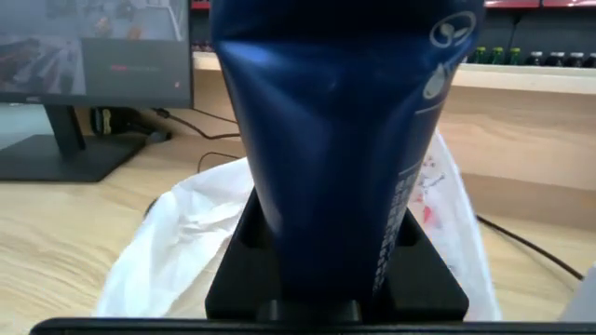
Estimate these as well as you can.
the surface at 28,150 vs the surface at 17,214 depth delta	16.0 centimeters
the surface at 242,175 distance to camera	33.6 centimeters
the surface at 70,175 distance from viewpoint	45.7 centimeters
distance camera to the surface at 478,191	46.7 centimeters
